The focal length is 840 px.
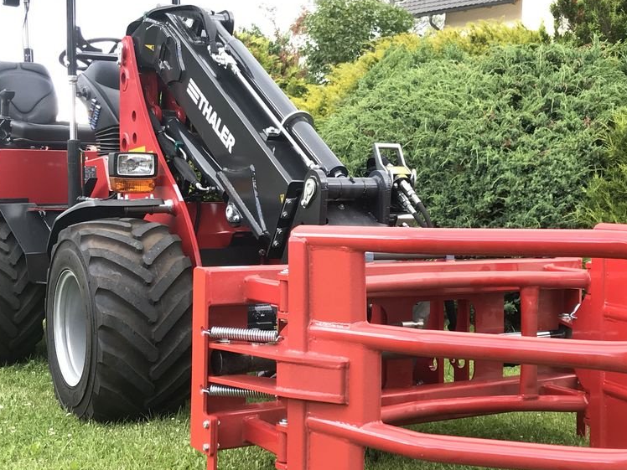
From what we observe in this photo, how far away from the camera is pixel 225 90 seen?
457 cm

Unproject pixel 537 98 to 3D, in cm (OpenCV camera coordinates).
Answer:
(190, -116, 709)

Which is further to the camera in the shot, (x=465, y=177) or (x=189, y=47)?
(x=465, y=177)

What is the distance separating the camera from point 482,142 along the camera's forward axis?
7005mm

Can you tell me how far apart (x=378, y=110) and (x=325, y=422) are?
5.73 meters

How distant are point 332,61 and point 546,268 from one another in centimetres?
1883

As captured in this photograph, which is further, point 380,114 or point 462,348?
point 380,114

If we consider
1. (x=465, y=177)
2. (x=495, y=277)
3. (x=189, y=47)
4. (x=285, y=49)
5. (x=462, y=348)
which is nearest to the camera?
(x=462, y=348)

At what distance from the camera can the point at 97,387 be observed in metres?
4.07

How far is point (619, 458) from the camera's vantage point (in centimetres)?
239

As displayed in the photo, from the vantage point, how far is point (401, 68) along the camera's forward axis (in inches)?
389

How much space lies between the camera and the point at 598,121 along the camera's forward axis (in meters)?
6.81

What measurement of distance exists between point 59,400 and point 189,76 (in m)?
1.91

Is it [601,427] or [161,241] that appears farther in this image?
[161,241]

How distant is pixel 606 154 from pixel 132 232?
412 cm

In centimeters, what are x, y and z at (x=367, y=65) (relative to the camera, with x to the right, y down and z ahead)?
(74, -231, 1147)

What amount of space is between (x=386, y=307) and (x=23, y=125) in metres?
3.81

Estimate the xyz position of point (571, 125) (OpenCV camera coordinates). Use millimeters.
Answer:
(2111, -900, 6830)

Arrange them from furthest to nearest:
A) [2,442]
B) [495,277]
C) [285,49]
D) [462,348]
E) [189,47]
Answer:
[285,49] > [189,47] > [2,442] > [495,277] > [462,348]

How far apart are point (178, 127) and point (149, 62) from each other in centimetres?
45

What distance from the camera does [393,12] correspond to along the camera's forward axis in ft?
73.5

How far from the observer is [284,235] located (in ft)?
13.8

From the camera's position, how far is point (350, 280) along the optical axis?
2.85 metres
